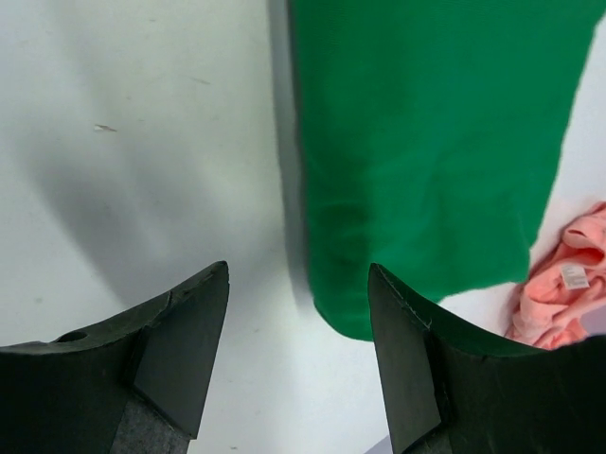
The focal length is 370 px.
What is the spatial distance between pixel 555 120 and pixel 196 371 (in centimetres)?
23.4

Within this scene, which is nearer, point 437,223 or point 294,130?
point 294,130

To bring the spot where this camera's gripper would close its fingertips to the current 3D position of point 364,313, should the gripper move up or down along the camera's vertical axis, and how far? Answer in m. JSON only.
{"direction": "down", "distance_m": 0.027}

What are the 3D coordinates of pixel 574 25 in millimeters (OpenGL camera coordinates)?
(134, 102, -188)

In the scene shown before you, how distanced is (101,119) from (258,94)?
5.6 centimetres

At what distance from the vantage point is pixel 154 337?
0.081 metres

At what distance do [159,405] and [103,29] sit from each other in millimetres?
104

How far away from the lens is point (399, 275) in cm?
18.1

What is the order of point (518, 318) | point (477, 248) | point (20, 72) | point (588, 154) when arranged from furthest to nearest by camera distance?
point (518, 318)
point (588, 154)
point (477, 248)
point (20, 72)

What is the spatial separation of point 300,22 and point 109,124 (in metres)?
0.073

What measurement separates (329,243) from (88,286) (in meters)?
0.102

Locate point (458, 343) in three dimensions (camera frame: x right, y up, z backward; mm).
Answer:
(29, -23, -71)

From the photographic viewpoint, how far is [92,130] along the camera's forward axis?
120 millimetres

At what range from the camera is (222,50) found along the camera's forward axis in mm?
128

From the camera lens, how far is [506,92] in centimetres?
18.4

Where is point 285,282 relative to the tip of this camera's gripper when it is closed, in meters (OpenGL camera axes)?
(-0.009, -0.015, -0.067)

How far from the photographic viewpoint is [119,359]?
0.066 m

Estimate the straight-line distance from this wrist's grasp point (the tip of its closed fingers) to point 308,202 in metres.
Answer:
0.037

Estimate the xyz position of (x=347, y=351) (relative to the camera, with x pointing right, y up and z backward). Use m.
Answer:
(0.031, -0.106, -0.311)

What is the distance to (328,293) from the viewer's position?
0.625 feet

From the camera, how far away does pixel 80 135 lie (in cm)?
11.9

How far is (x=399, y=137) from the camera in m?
0.147

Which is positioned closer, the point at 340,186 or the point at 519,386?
the point at 519,386

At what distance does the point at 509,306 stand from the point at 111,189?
1.706 ft

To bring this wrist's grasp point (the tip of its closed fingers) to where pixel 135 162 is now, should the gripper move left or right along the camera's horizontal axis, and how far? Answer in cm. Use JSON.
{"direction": "left", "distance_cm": 5.7}

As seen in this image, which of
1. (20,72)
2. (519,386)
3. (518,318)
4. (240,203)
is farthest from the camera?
(518,318)

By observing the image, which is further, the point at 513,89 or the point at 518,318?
the point at 518,318
